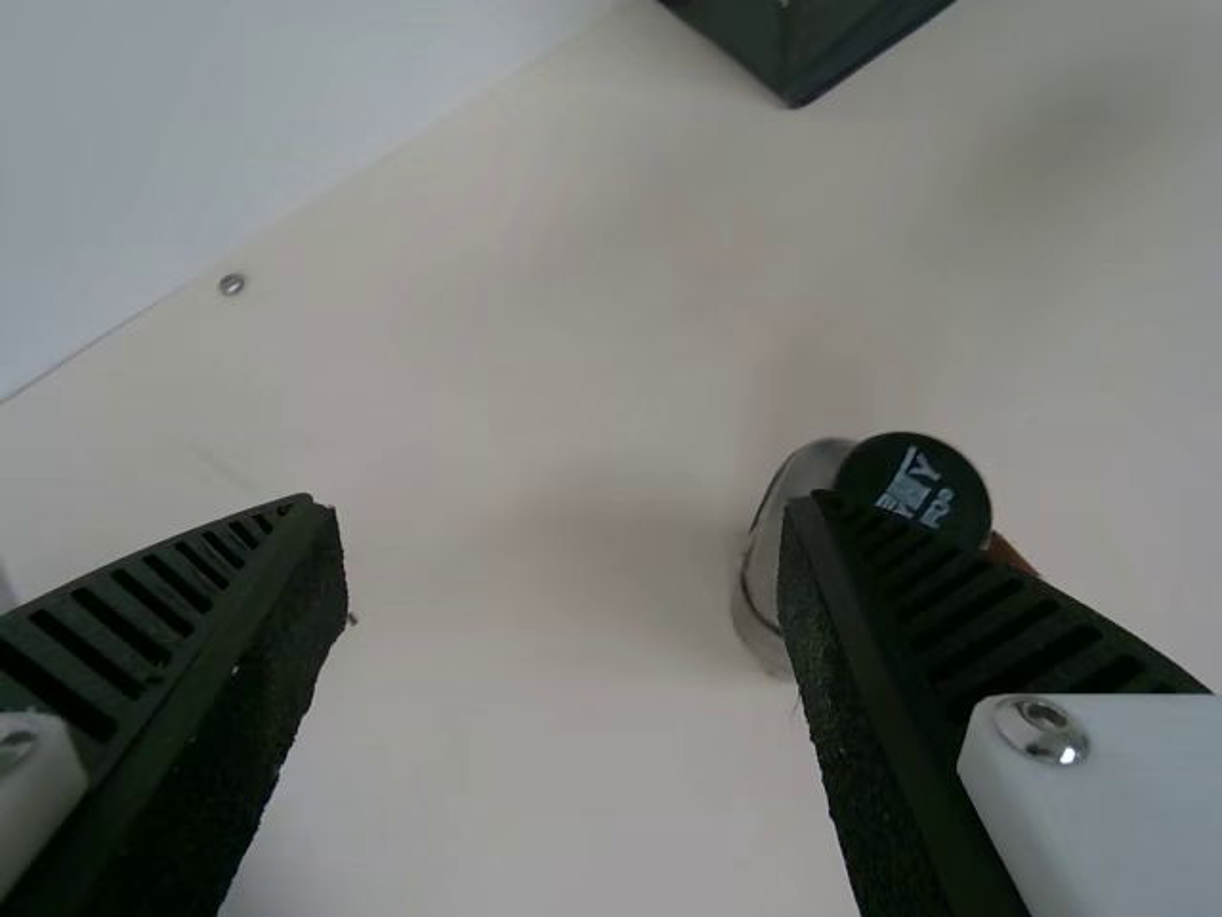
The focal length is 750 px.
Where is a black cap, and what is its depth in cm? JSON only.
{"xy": [909, 476], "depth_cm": 18.0}
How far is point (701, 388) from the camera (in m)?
0.37
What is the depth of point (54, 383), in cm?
40.3
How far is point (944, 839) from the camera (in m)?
0.06
